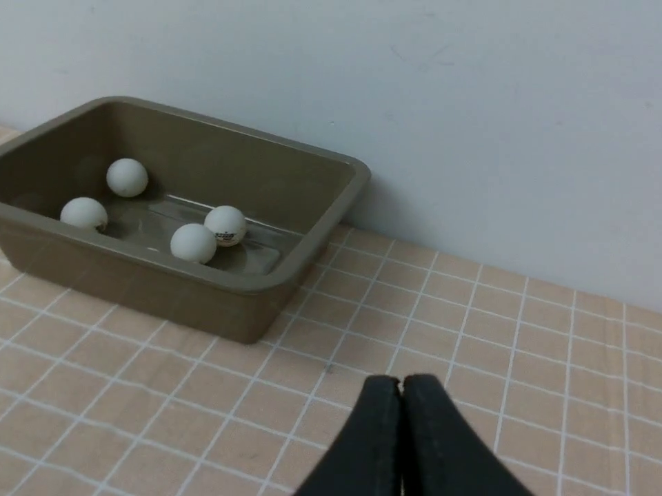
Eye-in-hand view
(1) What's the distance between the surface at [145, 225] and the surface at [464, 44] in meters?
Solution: approx 0.355 m
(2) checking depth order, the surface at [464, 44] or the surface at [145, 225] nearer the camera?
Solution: The surface at [464, 44] is closer to the camera.
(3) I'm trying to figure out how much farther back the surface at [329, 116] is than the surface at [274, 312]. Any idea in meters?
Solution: Around 0.105 m, I think.
